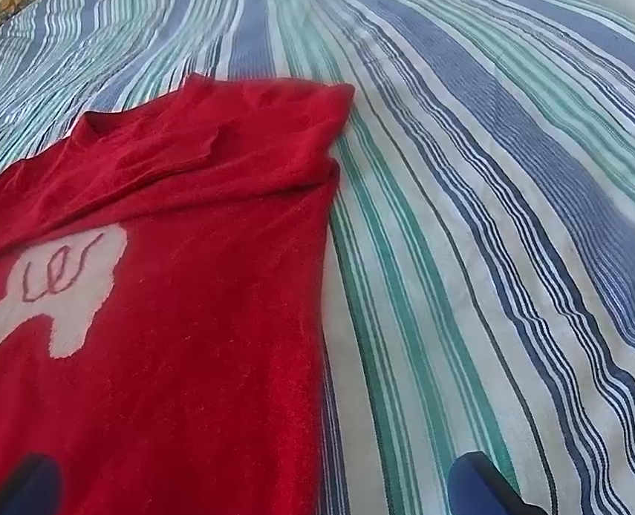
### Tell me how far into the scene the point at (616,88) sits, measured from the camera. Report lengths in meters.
About 0.340 m.

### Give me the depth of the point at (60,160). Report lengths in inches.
Its depth is about 16.4 in.

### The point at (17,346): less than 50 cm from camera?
yep

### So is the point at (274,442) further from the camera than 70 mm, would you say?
yep

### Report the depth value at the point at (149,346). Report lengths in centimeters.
20.5 cm or so.

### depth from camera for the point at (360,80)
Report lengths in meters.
Close to 0.416 m.

